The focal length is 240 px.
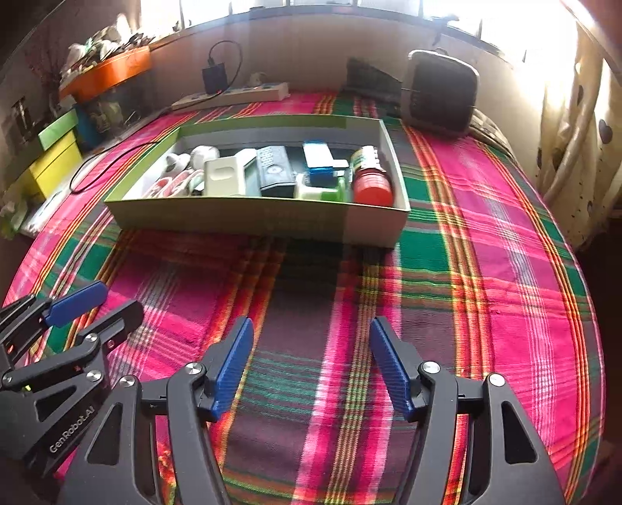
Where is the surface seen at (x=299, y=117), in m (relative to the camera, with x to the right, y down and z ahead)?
(-0.011, -0.153, 0.223)

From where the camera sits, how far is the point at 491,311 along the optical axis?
126 millimetres

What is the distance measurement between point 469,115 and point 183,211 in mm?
393

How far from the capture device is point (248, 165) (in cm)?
21.9

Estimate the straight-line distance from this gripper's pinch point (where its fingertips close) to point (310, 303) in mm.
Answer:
14

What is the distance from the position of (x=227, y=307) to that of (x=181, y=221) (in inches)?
3.09

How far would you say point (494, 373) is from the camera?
0.061 m

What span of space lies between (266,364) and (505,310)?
0.535ft

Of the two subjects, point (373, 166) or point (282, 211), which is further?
point (373, 166)

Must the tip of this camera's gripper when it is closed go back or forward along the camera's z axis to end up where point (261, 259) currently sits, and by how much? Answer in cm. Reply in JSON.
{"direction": "forward", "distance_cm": 2.5}

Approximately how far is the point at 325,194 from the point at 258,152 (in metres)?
0.089

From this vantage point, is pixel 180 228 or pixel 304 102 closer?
pixel 180 228

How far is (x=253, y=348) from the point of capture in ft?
0.394

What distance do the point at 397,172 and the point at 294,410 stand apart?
0.162 m

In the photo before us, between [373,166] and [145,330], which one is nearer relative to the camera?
[145,330]

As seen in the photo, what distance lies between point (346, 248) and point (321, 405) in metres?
0.099

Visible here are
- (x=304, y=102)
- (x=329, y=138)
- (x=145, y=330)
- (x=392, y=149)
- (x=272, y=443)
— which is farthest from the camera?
(x=304, y=102)

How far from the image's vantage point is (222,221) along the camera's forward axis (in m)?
0.156

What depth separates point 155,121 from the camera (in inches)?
15.52

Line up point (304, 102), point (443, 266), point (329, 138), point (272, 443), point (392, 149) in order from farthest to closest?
point (304, 102), point (329, 138), point (392, 149), point (443, 266), point (272, 443)

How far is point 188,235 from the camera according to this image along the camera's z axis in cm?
16.8

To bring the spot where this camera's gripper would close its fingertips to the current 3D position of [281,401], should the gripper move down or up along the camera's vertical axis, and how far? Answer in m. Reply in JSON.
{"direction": "down", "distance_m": 0.032}

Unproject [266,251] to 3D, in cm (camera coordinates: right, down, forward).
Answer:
(-2.9, -0.7, 15.8)

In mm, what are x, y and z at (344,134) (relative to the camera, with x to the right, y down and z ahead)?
(38, -137, 232)

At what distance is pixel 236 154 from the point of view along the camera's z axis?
0.216 m

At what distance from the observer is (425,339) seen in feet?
0.392

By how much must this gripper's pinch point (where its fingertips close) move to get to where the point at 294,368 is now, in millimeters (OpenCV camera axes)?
(-9, 18, -15)
